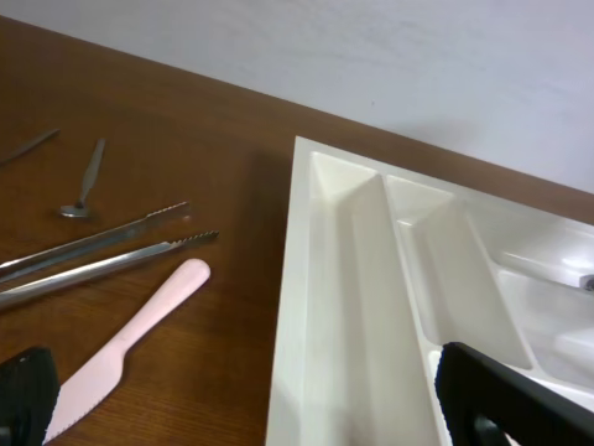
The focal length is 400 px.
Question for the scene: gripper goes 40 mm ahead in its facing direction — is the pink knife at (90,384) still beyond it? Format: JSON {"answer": true}
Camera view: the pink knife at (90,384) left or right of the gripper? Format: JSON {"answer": "left"}
